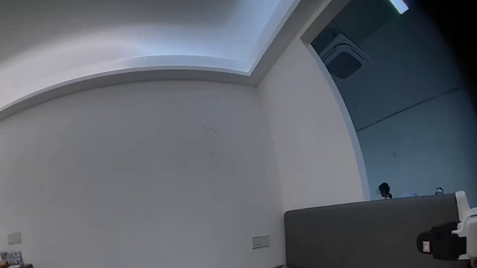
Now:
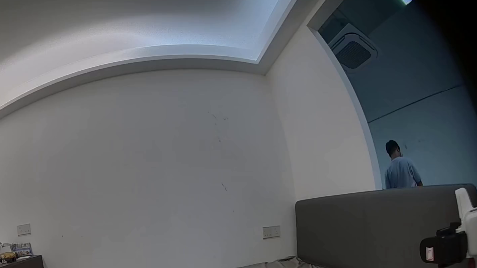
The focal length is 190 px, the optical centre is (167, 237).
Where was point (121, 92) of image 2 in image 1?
[114, 102]
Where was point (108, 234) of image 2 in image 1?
[100, 244]
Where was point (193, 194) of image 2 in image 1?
[184, 205]
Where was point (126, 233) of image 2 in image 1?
[117, 243]
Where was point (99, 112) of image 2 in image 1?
[92, 121]
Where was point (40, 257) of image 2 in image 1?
[30, 266]
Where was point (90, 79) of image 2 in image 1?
[84, 87]
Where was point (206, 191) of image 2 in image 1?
[197, 202]
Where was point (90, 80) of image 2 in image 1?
[84, 88]
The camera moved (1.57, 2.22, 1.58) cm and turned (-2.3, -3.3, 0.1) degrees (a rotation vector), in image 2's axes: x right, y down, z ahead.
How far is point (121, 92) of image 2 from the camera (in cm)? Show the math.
Match in image 1: (114, 102)
Lens distortion: too large to triangulate
Estimated depth ≈ 136.7 cm
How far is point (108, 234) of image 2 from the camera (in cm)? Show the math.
Match in image 1: (100, 244)
Lens distortion: small
Without the rotation = (100, 244) rotated by (2.3, 3.3, -0.1) degrees = (112, 236)
Disparity in x = 112 - 108 = 4 px, too small to triangulate
Estimated depth ≈ 145.9 cm
